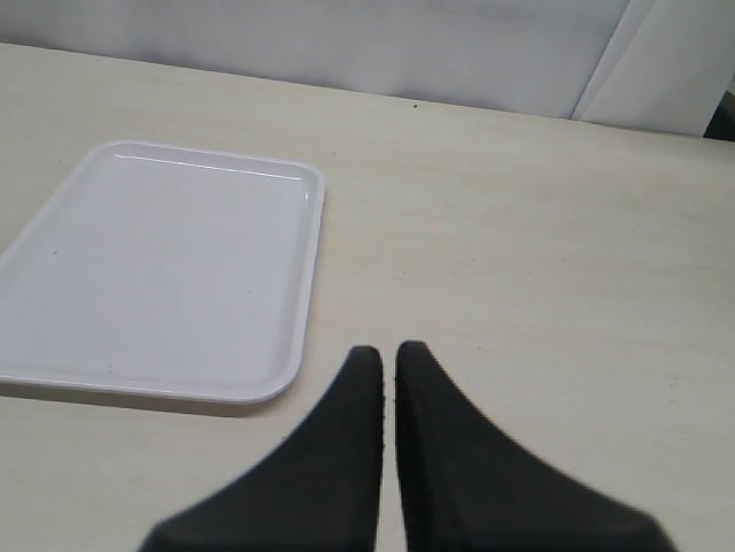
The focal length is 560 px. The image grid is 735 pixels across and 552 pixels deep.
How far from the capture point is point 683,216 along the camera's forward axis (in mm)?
551

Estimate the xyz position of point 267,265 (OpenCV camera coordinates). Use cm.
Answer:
(-7.2, 1.0, 41.1)

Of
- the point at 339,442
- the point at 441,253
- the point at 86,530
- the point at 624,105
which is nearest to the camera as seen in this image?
the point at 339,442

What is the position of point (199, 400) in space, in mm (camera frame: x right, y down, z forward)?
(-93, 83, 315)

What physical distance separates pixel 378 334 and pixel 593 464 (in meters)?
0.147

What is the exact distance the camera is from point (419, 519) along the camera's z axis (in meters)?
0.077

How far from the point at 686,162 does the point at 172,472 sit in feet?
2.047

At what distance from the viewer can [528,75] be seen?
2.173 feet

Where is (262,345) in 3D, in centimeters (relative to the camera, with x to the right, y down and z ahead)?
(-6.5, 5.8, 35.3)

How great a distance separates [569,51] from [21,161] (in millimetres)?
560

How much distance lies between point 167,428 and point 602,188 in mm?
465

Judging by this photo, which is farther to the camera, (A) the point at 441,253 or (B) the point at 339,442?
(A) the point at 441,253

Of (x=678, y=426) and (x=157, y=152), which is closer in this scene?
(x=678, y=426)

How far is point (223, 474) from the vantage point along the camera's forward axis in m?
0.286

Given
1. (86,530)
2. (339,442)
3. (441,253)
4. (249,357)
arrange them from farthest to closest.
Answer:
(441,253) → (249,357) → (86,530) → (339,442)

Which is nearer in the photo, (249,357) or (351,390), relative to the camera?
(351,390)

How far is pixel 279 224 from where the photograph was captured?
45.2cm

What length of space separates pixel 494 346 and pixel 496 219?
6.14 inches

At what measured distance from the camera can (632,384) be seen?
373 mm

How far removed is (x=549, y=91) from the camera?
0.672 m

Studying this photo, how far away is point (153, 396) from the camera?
1.028 feet

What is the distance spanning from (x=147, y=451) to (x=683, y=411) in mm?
320

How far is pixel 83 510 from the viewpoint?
0.859 ft
